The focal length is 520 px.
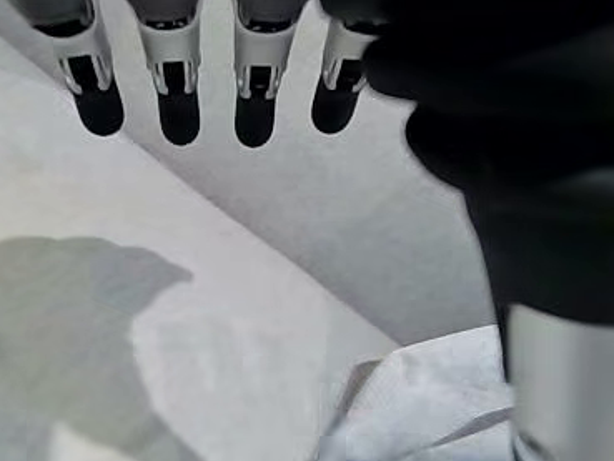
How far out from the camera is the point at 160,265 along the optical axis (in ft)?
0.924

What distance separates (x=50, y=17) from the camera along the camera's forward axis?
11.5 centimetres

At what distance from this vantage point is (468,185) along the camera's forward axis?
0.063 meters

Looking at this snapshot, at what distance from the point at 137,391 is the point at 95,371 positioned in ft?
0.062

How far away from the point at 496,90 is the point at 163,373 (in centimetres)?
19.7

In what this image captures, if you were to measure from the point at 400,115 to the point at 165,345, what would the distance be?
10.52 inches

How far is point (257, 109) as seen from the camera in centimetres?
18.4

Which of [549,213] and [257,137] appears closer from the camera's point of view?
[549,213]

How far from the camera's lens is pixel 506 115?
57 mm

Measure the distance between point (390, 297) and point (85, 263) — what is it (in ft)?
0.937

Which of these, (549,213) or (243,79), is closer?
(549,213)

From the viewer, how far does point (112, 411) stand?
0.605ft

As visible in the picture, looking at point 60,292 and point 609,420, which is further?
point 60,292

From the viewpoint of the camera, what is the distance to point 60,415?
16.7 cm

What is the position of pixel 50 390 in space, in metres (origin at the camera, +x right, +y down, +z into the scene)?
(-0.090, 0.056, 0.172)

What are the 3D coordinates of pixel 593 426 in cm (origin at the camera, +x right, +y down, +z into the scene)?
(3.7, 2.6, 7.3)

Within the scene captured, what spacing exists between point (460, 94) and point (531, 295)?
0.089 feet

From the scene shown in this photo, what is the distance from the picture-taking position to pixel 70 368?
7.30 inches

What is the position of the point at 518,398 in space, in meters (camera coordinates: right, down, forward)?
(0.031, 0.025, 0.080)

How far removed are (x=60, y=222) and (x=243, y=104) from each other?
12.6 cm

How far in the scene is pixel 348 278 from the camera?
460 mm
